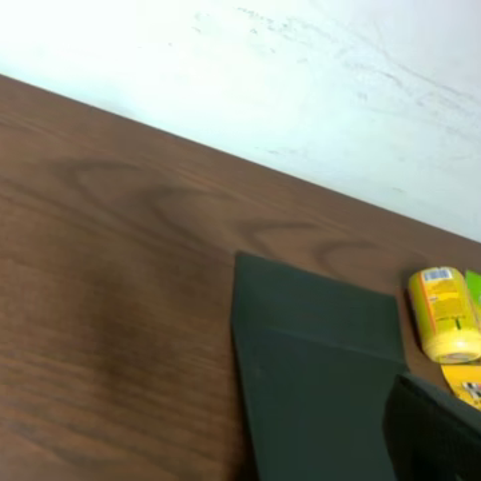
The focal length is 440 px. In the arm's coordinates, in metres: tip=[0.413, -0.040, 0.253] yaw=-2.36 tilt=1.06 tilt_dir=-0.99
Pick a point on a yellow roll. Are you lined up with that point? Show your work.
Yellow roll: pixel (448, 321)
Spot straight below the gripper: (53, 476)
Gap right in the picture ≈ 0.366 m
Gap up in the picture ≈ 0.151 m
Picture right, in the arm's axes = (cos(yaw), sin(yaw)) = (cos(-2.36), sin(-2.36)) = (-0.710, -0.704)
Picture up, in the arm's axes = (-sin(yaw), cos(yaw)) = (0.704, -0.710)
Move = gap right × picture right + gap up × picture up = 0.366 × (-0.710, -0.704) + 0.151 × (0.704, -0.710) = (-0.154, -0.365) m
New position = tip + move = (0.413, -0.040) + (-0.154, -0.365) = (0.259, -0.405) m
Length of the move = √((-0.154)² + (-0.365)²) = 0.396 m
Lined up (within 0.02 m)? 0.396 ≥ 0.02, so no
